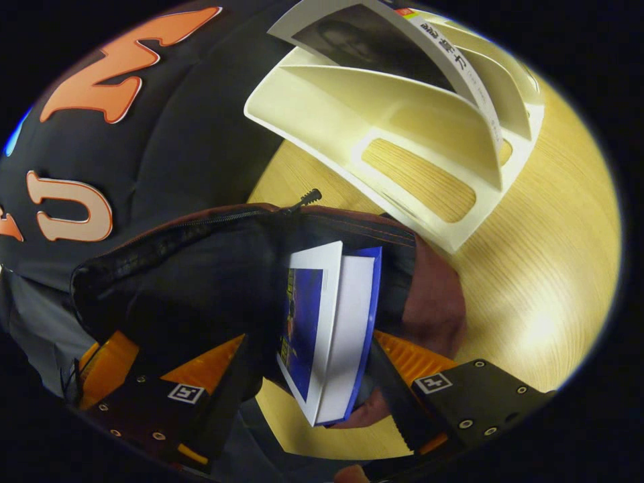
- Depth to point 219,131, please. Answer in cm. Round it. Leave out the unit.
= 39
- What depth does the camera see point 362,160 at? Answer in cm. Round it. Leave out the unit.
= 29
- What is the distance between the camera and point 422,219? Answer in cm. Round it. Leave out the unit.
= 22
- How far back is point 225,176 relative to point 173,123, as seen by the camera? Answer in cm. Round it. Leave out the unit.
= 18
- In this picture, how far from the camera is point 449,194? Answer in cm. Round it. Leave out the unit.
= 20
